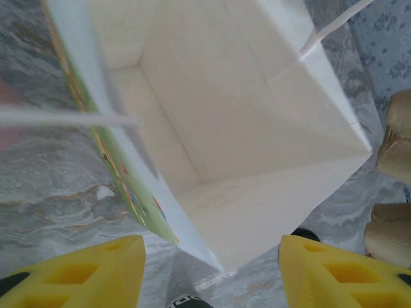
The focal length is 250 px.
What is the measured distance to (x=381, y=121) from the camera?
619mm

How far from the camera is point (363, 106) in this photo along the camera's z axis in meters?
0.545

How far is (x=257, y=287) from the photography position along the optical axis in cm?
39.1

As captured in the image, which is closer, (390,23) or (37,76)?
(37,76)

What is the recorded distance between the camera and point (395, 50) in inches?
22.19

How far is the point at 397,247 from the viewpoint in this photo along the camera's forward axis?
7.64 inches

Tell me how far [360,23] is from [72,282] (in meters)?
0.771

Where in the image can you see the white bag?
(257, 128)

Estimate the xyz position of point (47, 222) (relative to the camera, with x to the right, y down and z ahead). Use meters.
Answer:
(-0.196, 0.083, 0.304)

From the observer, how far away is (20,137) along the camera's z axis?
30.6 cm

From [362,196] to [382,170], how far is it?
35.7 cm

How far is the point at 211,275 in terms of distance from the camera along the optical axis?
0.368 m

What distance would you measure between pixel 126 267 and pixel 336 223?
19.06 inches

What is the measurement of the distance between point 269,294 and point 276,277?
2.7cm

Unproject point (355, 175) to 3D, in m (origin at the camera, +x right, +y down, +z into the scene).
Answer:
(0.295, 0.043, 0.504)

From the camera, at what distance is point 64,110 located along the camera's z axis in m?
0.329

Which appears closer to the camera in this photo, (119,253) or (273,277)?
(119,253)

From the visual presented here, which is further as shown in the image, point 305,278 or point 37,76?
point 37,76
